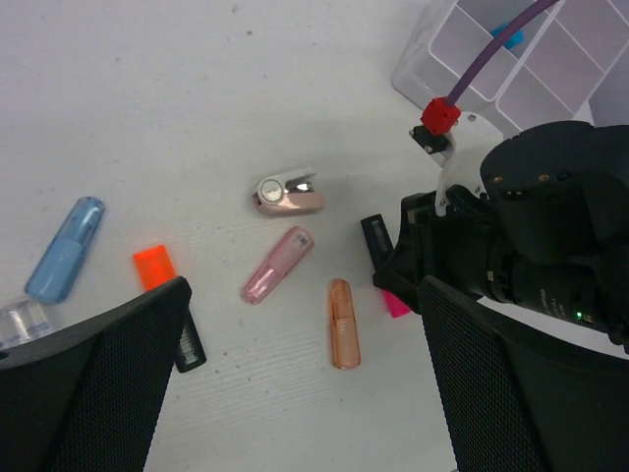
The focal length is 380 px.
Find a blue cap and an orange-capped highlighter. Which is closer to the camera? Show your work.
Blue cap: pixel (49, 285), depth ≈ 27.8 cm
Orange-capped highlighter: pixel (346, 349), depth ≈ 36.6 cm
Depths: 27.8 < 36.6
Closer to the camera: blue cap
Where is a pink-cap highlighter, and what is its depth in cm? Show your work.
Position in the image: (296, 243)
Opposite edges: (243, 299), (306, 232)
Span in the image = √((306 - 243)² + (299 - 232)²) = 92 px
Actual span ≈ 8.5 cm
Distance = focal length × actual span / span in the image = 380 × 8.5 / 92 = 35.1 cm
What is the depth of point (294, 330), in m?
0.362
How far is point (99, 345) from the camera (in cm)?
8.9
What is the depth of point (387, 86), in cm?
44.4
